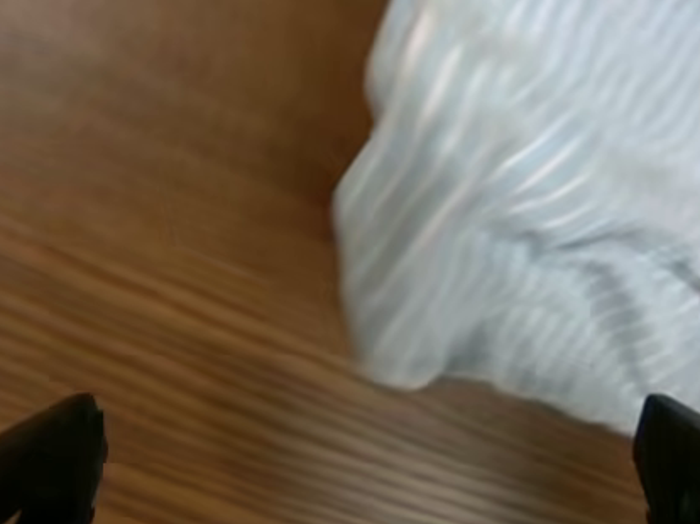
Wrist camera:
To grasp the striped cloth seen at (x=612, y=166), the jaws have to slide right.
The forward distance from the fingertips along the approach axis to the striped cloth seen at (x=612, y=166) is 15 cm.
